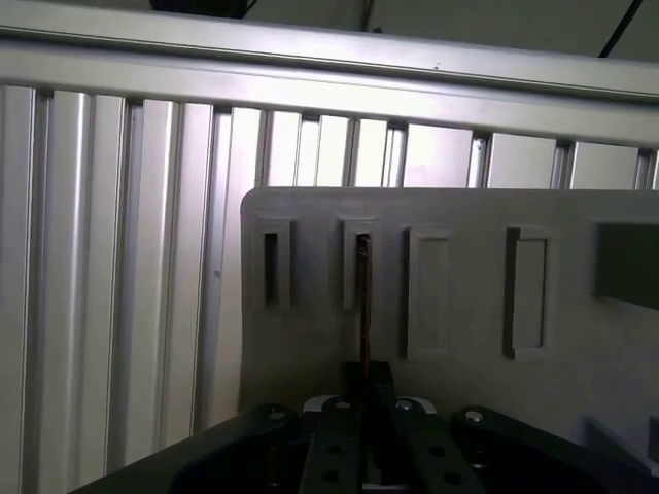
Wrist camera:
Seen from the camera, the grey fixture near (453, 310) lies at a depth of 18.2 cm.
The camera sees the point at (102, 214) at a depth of 18.5 cm.
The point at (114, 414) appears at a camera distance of 19.3 cm.
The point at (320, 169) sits 18.5 cm from the camera.
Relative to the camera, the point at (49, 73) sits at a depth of 17.8 cm.
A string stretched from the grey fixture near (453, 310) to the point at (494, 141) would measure 7.9 cm.
